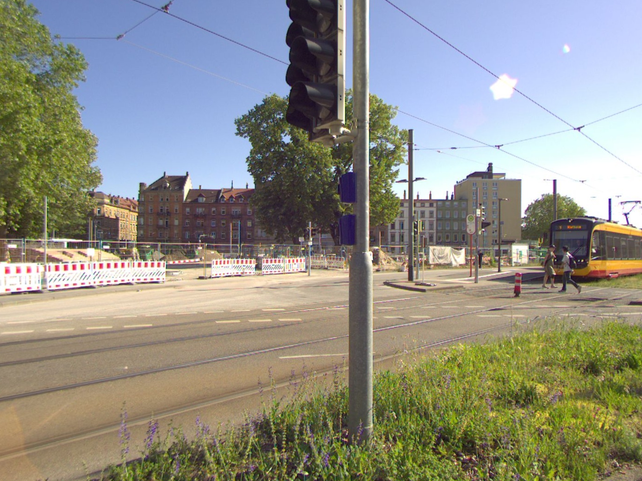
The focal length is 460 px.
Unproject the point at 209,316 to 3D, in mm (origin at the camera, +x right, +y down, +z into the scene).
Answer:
(-2401, 1577, 9692)

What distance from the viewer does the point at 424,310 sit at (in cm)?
1146

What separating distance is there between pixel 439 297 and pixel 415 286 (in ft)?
12.1

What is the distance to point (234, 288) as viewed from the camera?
17466 mm

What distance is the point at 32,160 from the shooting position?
94.9 feet

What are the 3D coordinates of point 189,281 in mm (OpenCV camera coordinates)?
(-6474, 1953, 21961)

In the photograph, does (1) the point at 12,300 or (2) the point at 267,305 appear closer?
(2) the point at 267,305

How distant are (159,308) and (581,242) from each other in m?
23.7

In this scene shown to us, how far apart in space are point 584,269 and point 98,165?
3733 centimetres

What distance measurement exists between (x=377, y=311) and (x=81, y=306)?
7.69 m

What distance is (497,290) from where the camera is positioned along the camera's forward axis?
17.1m

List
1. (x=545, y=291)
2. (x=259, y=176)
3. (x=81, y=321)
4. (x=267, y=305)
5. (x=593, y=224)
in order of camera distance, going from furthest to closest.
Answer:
(x=259, y=176), (x=593, y=224), (x=545, y=291), (x=267, y=305), (x=81, y=321)

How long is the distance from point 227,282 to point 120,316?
11.7 metres

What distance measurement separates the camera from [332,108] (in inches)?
109

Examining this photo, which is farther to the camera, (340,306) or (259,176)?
(259,176)

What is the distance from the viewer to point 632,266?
106ft

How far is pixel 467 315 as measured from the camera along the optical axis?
10539mm

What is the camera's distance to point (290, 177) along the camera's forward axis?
47890 millimetres

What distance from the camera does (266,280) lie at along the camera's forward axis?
22.4 metres

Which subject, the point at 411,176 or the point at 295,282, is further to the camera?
the point at 411,176

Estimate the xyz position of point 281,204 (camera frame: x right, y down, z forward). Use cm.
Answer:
(-460, -394, 5185)

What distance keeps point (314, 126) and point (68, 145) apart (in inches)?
1337

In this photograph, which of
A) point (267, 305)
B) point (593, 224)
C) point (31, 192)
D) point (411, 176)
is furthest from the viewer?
point (31, 192)
